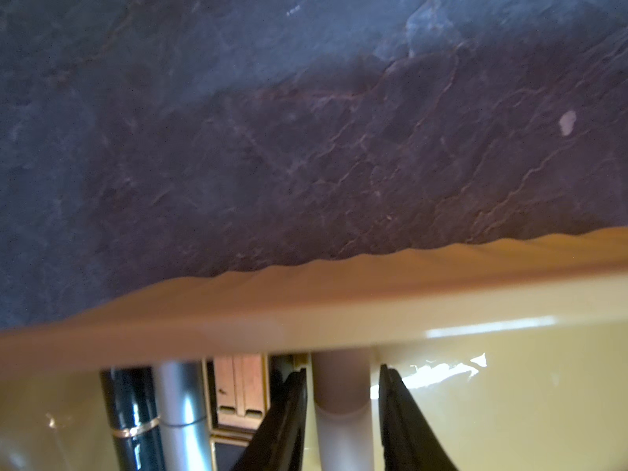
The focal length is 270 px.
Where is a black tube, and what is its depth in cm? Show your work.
Pixel: (132, 407)
Edge pixels: (109, 424), (157, 417)
Apparent span = √((157 - 109)² + (424 - 417)²) = 49 px
True span ≈ 1.6 cm
Depth = focal length × true span / apparent span = 270 × 1.6 / 49 = 8.8 cm
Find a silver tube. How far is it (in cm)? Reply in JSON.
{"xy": [181, 407], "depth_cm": 8.6}
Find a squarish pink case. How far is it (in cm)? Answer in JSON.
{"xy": [240, 387], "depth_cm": 8.3}
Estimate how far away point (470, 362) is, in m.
0.103
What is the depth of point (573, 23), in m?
0.084
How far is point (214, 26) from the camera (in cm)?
8.9
